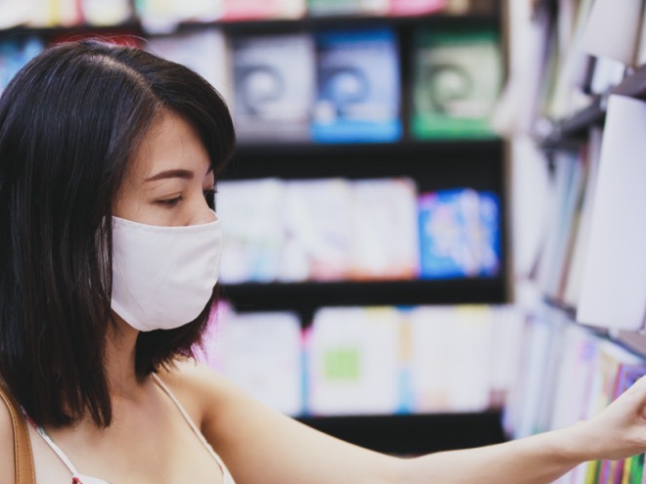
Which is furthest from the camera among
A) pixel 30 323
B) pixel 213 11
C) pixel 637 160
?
pixel 213 11

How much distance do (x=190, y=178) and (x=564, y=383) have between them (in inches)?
40.4

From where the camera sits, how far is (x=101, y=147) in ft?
3.97

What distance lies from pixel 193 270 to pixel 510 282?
219 centimetres

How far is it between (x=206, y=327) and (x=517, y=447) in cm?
51

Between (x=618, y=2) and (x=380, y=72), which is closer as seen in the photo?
(x=618, y=2)

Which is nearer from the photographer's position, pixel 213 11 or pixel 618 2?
pixel 618 2

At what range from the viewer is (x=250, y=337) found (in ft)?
10.6

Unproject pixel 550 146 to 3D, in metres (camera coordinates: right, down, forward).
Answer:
(0.54, -0.23, 2.34)

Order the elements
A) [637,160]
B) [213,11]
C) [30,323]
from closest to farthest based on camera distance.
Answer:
[30,323] → [637,160] → [213,11]

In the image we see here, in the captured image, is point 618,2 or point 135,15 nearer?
point 618,2

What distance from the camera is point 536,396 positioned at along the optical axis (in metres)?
2.25

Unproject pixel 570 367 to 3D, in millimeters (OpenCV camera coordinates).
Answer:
(492, 252, 1936)

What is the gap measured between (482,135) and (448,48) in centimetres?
33

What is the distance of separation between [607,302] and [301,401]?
1820 mm

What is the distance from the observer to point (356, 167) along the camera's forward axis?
11.5ft

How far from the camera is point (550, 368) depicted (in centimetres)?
216

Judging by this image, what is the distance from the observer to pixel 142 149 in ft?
4.08

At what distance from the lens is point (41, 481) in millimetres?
1206

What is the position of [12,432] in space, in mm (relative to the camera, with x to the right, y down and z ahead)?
(-403, 248, 1189)

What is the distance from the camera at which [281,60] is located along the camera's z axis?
10.8 feet

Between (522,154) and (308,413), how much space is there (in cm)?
115

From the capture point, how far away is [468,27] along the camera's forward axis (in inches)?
133
